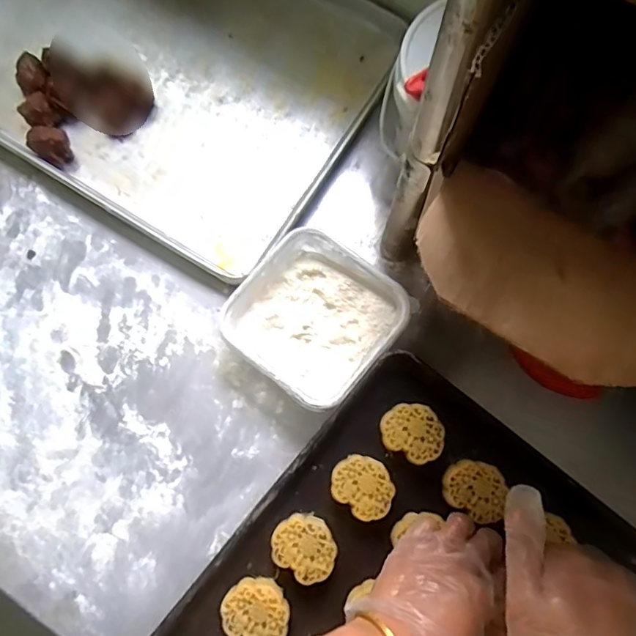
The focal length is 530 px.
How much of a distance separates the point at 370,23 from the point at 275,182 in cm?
25.0

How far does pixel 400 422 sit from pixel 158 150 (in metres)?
0.43

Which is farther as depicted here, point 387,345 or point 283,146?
point 283,146

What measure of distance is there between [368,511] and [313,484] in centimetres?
5.8

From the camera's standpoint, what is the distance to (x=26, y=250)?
0.62 m

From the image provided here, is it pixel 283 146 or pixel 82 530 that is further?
pixel 283 146

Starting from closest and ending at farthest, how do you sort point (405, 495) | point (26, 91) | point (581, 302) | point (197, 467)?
point (581, 302) → point (405, 495) → point (197, 467) → point (26, 91)

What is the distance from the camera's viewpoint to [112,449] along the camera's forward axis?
0.57m

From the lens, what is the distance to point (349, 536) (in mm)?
505

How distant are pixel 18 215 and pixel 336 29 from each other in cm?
45.9

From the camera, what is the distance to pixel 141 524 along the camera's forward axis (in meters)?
0.56

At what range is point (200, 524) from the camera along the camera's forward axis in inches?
21.94

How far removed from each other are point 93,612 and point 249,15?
2.398ft

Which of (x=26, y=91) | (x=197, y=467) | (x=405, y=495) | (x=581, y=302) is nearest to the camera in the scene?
(x=581, y=302)

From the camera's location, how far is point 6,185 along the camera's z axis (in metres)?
0.64

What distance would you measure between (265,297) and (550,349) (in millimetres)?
362

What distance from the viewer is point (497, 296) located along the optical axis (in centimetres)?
28.2

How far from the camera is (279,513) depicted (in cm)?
50.7

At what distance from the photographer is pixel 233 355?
1.955 feet

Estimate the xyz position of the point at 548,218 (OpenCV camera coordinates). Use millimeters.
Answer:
(123, -53, 285)

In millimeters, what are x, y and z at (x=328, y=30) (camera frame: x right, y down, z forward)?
(14, -373, 690)

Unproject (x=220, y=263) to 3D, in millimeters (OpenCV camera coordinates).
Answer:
(-114, -63, 619)

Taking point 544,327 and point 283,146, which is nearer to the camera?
point 544,327
